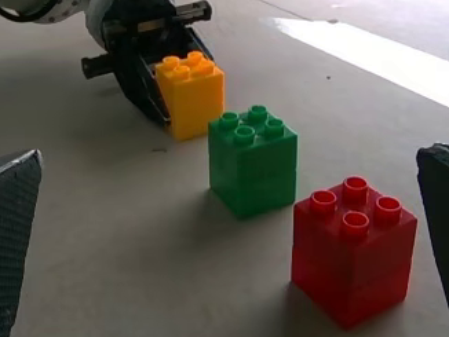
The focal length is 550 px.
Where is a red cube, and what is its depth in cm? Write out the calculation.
Position in the image: (354, 249)
Opposite edges: (350, 328), (357, 177)
Size in the image = sqrt((357 - 350)^2 + (328 - 177)^2) = 151 px
Physical size ≈ 5.3 cm
Distance = focal length * physical size / size in the image = 550 * 5.3 / 151 = 19.3 cm
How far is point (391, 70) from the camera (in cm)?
37.4
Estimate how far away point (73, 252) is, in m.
0.234
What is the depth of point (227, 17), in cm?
50.3
